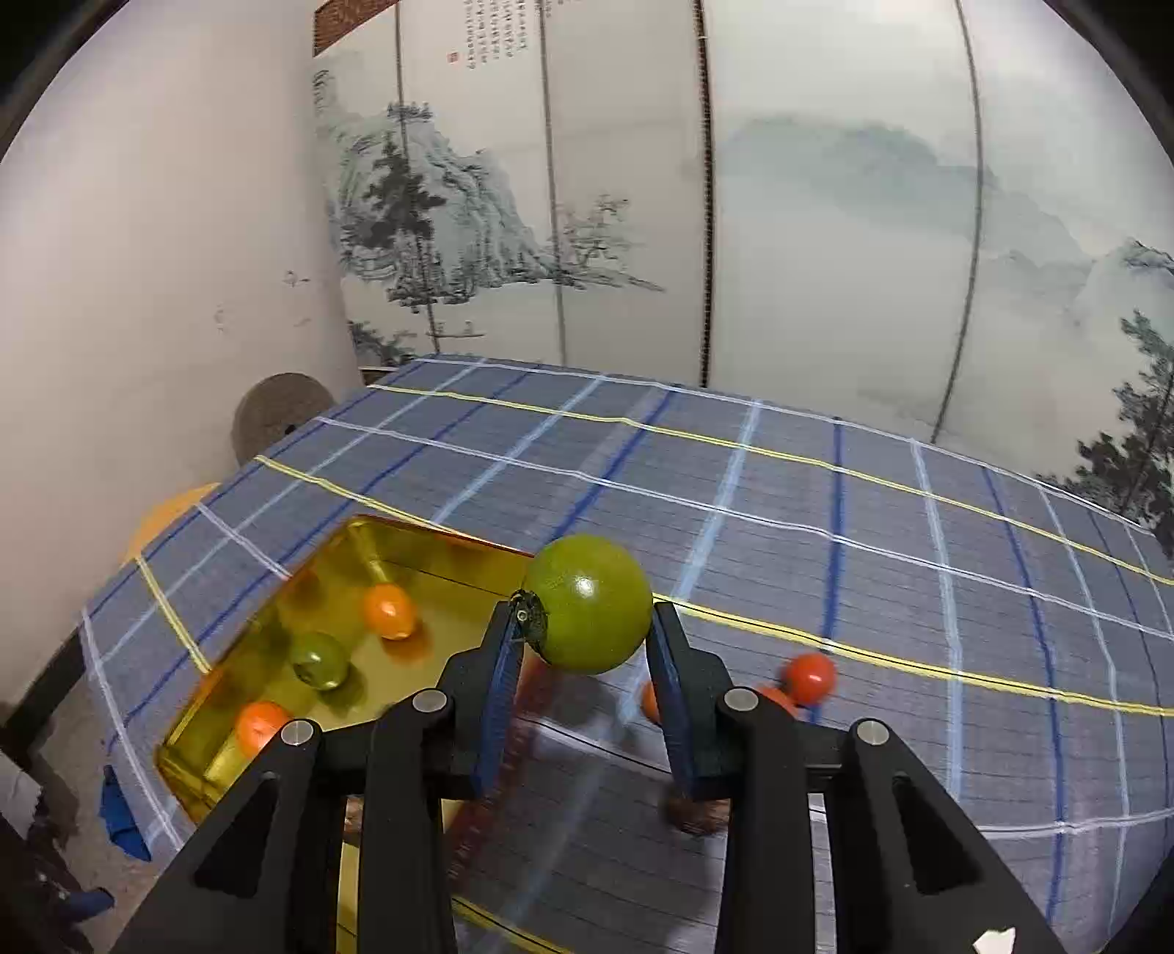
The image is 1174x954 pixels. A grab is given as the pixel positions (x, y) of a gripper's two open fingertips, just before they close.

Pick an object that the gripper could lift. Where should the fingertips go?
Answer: [[297, 699], [361, 644]]

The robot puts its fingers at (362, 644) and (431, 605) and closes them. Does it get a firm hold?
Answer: Yes

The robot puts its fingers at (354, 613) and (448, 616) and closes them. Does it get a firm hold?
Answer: Yes

